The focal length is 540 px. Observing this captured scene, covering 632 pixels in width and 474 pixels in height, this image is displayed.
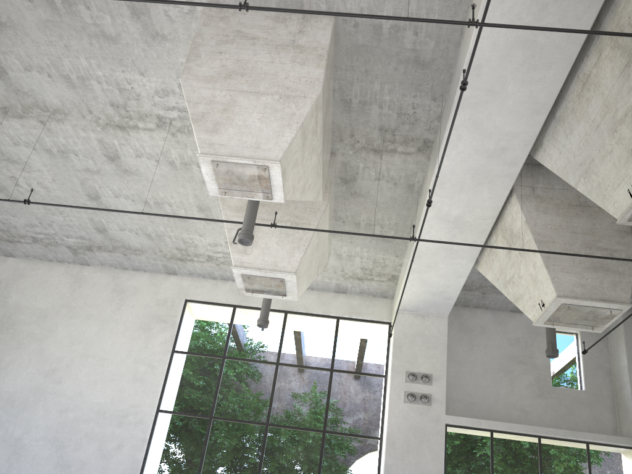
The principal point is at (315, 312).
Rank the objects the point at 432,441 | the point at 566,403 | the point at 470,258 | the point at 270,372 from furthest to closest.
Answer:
the point at 270,372, the point at 566,403, the point at 432,441, the point at 470,258

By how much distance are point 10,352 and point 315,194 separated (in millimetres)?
10909

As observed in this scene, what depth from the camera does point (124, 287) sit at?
15.8 m

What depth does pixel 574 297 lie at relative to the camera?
29.0 ft

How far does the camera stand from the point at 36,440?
13955 mm

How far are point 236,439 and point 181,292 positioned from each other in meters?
11.9

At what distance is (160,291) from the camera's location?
1577 cm

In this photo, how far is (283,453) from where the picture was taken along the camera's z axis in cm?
2624

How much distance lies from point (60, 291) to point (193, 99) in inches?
420

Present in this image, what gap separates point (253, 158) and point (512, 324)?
426 inches

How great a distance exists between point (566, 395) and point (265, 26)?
11.7 meters

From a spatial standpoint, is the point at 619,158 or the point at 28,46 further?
the point at 28,46

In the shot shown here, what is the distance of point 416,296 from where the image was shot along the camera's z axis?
1369cm

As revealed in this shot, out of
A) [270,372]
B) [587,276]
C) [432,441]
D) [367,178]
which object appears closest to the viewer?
[587,276]

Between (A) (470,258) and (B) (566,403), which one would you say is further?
(B) (566,403)

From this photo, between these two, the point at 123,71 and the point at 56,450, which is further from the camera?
the point at 56,450

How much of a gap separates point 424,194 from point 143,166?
5.96 meters

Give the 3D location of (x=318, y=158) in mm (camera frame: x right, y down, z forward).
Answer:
(42, -2335, 8214)

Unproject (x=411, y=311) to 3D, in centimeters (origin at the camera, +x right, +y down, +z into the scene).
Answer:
(255, -3, 1447)

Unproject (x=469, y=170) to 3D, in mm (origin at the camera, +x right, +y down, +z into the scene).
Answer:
(2654, -2443, 9344)

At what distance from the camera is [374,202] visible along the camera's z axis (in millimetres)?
11696

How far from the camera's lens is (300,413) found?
30138mm

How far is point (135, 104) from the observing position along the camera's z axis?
10.00m
